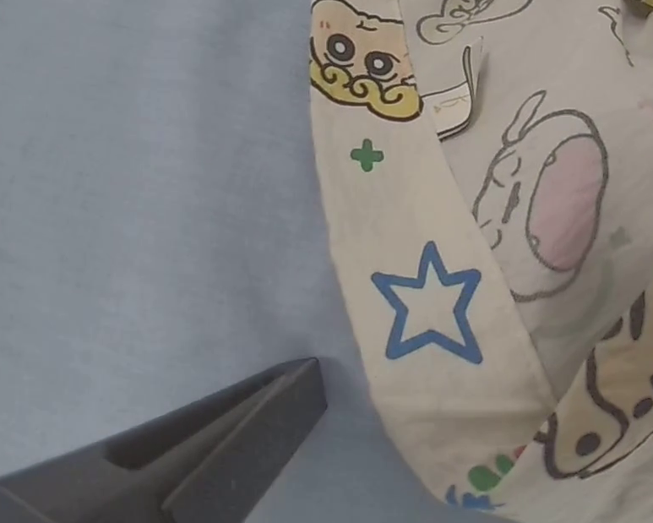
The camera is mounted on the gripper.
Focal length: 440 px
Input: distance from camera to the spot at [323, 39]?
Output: 125 mm.
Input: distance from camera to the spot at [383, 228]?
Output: 108 mm.
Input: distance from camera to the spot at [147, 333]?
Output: 107 mm.
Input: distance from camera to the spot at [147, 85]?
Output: 123 mm.
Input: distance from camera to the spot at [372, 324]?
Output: 104 mm.
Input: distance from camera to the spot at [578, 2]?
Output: 96 mm.
